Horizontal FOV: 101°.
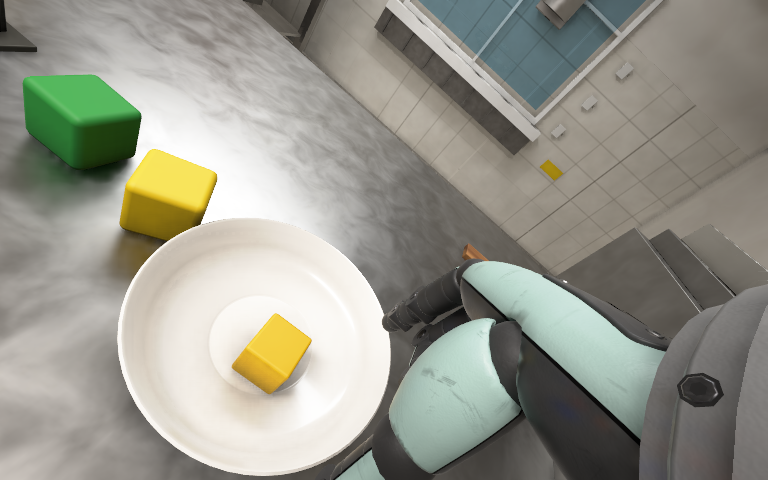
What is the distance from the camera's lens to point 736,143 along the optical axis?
99.58 inches

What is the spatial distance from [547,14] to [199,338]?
3.185 metres

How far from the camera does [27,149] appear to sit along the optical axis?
1.021 feet

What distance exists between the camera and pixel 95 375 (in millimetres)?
239

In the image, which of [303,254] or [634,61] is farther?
[634,61]

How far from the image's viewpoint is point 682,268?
55.4cm

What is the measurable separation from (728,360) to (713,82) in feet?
11.876

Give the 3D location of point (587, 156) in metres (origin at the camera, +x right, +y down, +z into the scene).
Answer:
(1.850, -0.759, 2.902)

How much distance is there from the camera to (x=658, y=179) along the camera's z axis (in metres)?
2.807

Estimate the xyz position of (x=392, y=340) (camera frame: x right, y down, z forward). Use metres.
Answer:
(0.012, 0.137, 0.434)

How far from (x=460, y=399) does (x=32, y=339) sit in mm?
318

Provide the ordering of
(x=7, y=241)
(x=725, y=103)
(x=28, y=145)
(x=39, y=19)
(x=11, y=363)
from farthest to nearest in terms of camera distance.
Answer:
1. (x=725, y=103)
2. (x=39, y=19)
3. (x=28, y=145)
4. (x=7, y=241)
5. (x=11, y=363)

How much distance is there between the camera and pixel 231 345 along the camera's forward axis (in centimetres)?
30.2

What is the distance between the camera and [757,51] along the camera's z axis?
2266mm

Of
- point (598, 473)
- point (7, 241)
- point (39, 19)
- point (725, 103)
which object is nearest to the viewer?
point (598, 473)

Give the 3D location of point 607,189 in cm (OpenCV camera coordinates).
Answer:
(208.1, -47.0, 297.2)

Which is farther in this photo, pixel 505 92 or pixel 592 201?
pixel 592 201

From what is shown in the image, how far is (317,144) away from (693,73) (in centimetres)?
324.1

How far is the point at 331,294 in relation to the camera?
393mm

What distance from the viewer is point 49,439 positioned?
0.208 meters

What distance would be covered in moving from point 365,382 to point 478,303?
0.270m

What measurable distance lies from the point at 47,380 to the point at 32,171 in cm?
20.5
